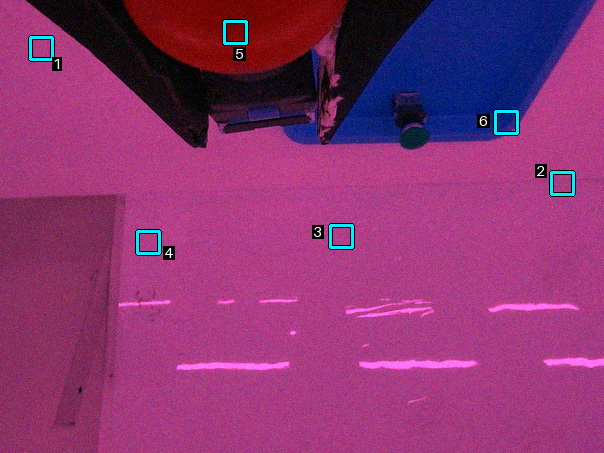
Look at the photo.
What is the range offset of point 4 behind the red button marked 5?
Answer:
665 millimeters
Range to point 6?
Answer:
530 millimeters
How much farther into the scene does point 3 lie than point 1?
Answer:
233 millimeters
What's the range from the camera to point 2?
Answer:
709 millimeters
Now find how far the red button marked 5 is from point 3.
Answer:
654 millimeters
